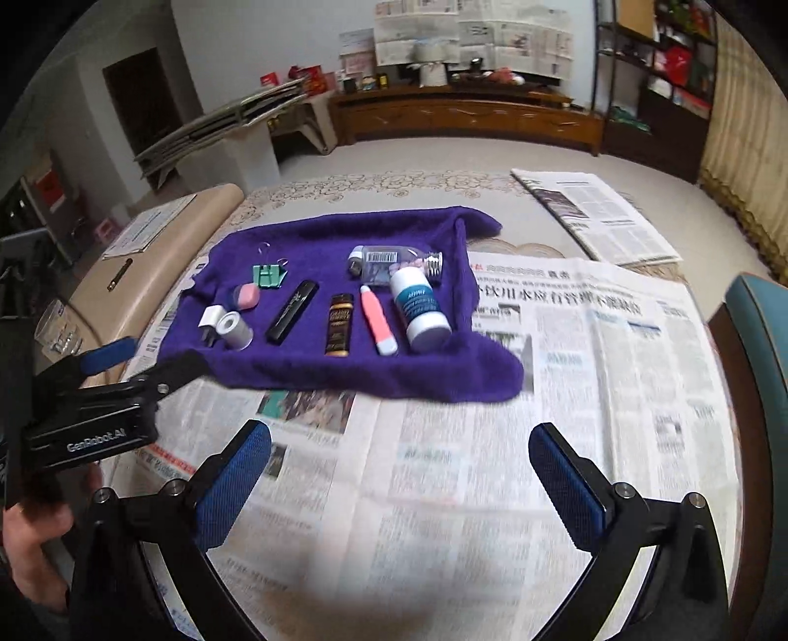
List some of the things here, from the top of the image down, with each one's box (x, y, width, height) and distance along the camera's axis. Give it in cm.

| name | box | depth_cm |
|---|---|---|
| wooden tv cabinet | [329, 83, 274, 72] | 149.1 |
| newspaper | [512, 169, 170, 97] | 34.8 |
| purple towel | [160, 207, 364, 195] | 21.7 |
| clear plastic bottle | [348, 246, 95, 40] | 29.3 |
| newspaper | [112, 252, 627, 389] | 19.0 |
| green binder clip | [252, 263, 35, 25] | 33.5 |
| white bottle | [390, 267, 62, 86] | 23.5 |
| black marker | [265, 280, 54, 65] | 28.9 |
| pink eraser | [233, 284, 27, 27] | 31.2 |
| pink eraser | [361, 285, 37, 71] | 25.8 |
| white tape roll | [216, 312, 37, 38] | 27.0 |

